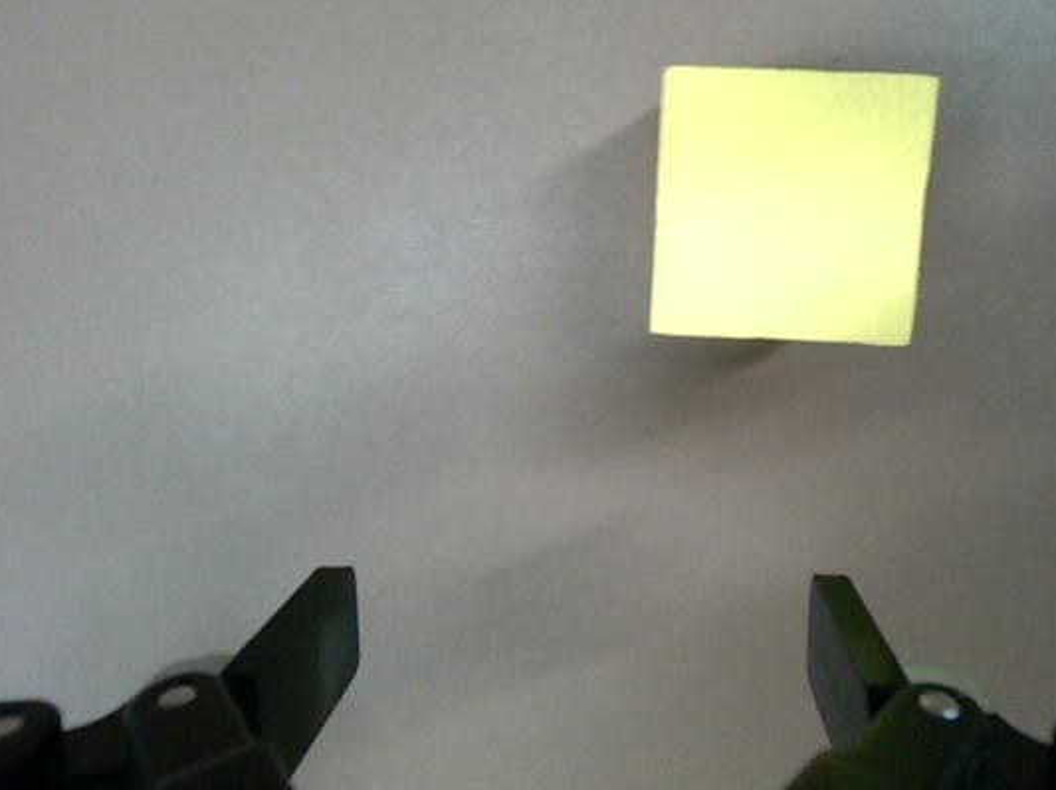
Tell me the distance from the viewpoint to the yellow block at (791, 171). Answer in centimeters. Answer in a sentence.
The distance from the camera to the yellow block at (791, 171) is 17.2cm.
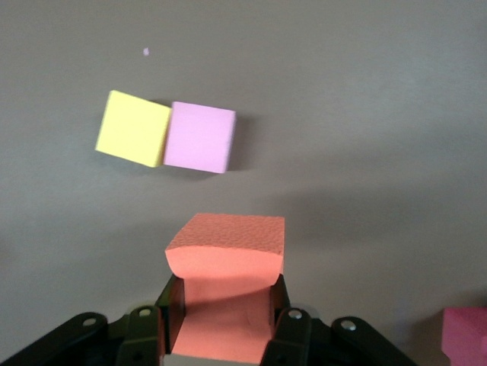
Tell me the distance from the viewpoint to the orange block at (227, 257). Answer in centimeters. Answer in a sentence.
The distance from the camera to the orange block at (227, 257) is 13.8cm.
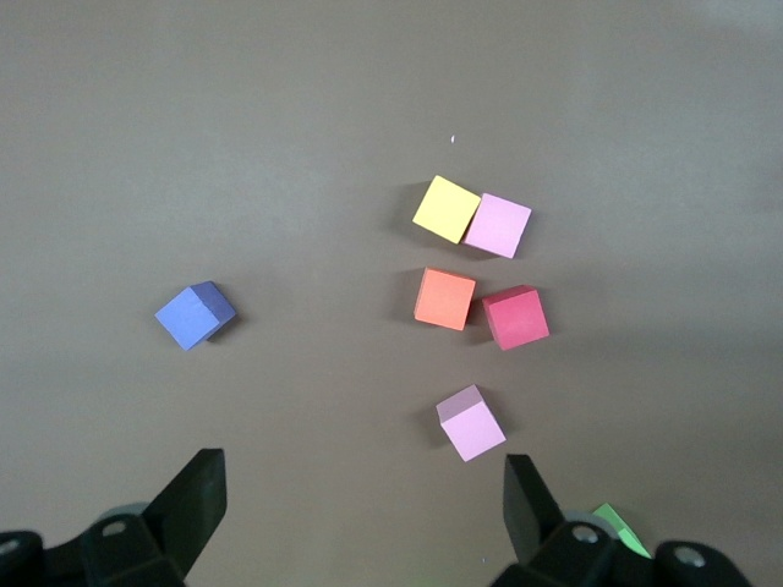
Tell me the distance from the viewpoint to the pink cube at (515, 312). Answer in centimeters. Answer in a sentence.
The distance from the camera to the pink cube at (515, 312) is 57.1cm.
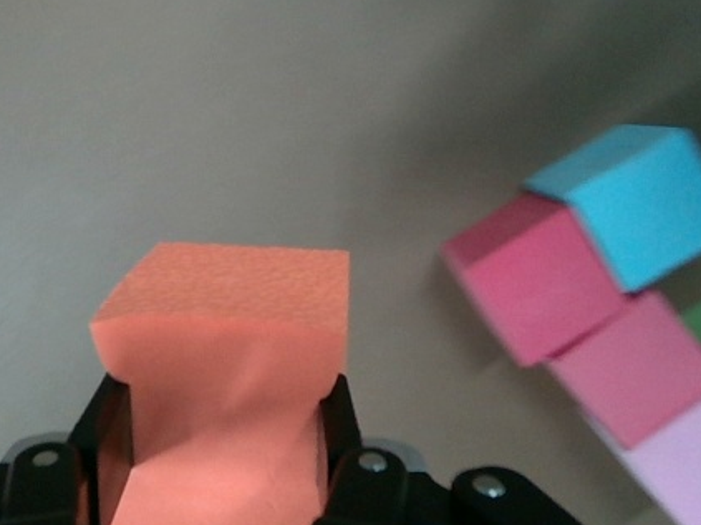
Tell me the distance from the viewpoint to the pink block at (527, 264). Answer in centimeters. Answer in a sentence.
The distance from the camera to the pink block at (527, 264) is 31.3cm.
